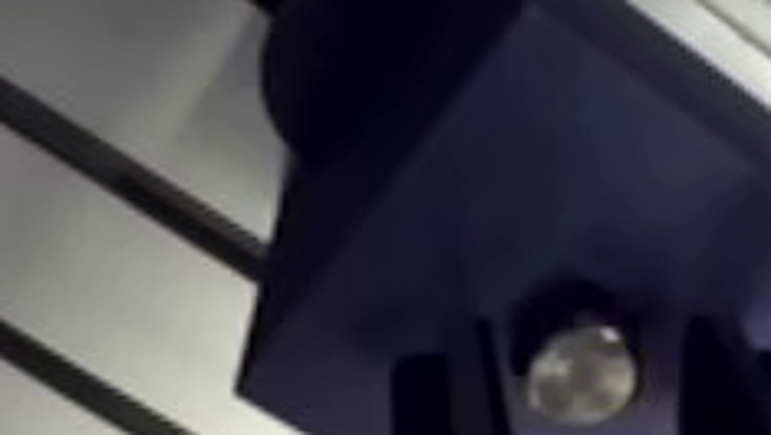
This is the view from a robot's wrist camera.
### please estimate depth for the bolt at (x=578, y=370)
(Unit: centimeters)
I'd estimate 18 centimeters.

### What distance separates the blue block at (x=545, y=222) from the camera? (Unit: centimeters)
Roughly 18 centimeters from the viewpoint.

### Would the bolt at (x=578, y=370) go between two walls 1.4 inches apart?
Yes.

